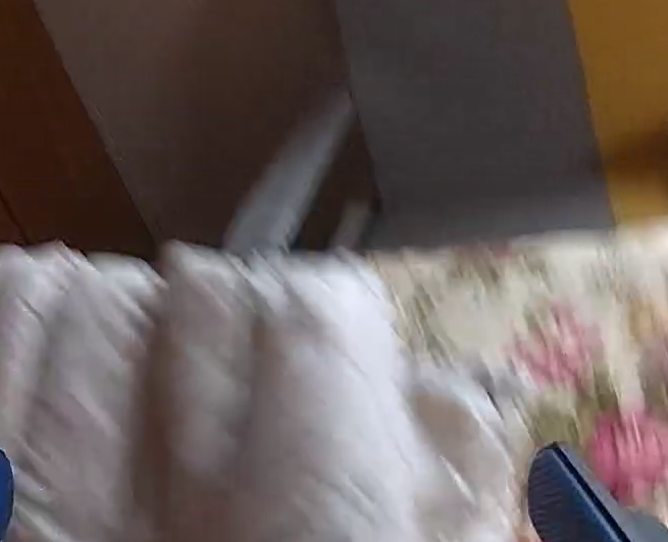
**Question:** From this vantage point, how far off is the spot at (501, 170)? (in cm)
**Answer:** I'd estimate 100.7 centimeters.

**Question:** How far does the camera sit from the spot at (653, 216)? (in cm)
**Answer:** Maybe 80.4 centimeters.

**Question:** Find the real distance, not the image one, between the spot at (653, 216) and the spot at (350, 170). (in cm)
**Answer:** I'd say 53.3 centimeters.

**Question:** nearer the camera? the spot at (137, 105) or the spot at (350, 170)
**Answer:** Going with the spot at (350, 170).

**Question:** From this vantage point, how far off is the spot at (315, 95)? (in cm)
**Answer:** Roughly 136.2 centimeters from the viewpoint.

